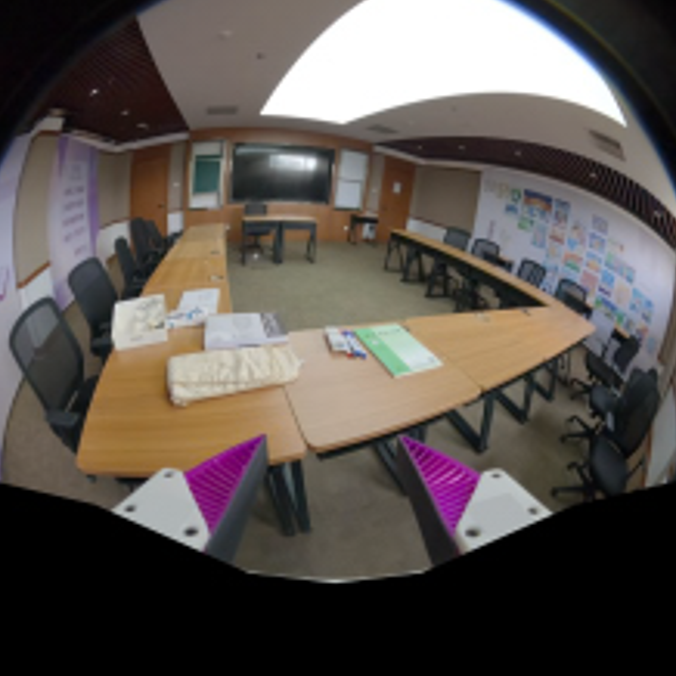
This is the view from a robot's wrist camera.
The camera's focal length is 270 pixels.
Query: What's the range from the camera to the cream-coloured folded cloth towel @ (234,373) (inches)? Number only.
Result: 27.1
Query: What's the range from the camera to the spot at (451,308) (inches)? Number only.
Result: 141.1
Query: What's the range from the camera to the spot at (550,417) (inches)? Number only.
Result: 70.7
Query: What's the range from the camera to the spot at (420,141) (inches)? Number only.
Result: 171.1
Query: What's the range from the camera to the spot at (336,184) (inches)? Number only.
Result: 223.8
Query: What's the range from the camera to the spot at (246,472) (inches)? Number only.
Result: 4.2
